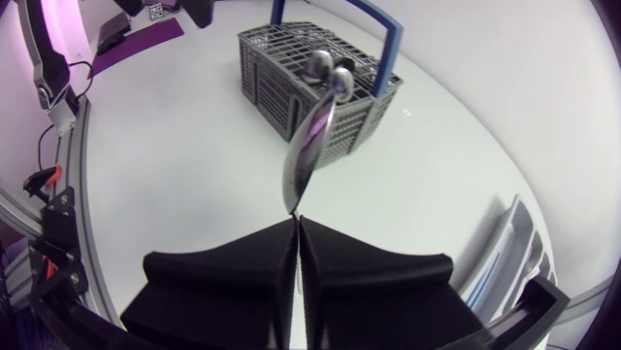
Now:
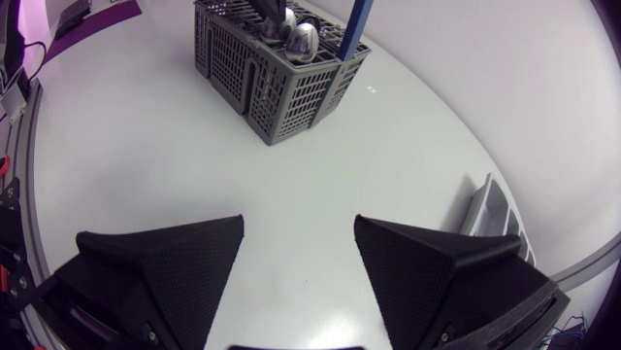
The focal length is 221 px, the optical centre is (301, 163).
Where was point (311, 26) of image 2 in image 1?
[347, 70]
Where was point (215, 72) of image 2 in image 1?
[262, 101]
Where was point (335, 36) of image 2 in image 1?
[369, 69]
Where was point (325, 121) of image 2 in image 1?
[363, 146]
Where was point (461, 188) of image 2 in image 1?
[490, 208]
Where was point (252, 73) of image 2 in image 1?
[296, 107]
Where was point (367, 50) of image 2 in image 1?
[399, 81]
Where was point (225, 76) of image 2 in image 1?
[271, 106]
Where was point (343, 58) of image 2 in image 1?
[376, 95]
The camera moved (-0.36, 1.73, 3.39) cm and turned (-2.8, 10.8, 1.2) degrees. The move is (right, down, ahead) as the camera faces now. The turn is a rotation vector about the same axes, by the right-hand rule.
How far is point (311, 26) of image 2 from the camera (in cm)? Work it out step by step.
In image 1: (347, 70)
Lens distortion: too large to triangulate
Estimated depth ≈ 17.0 cm
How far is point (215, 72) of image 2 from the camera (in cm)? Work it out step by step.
In image 1: (262, 101)
Lens distortion: too large to triangulate
Estimated depth ≈ 27.8 cm
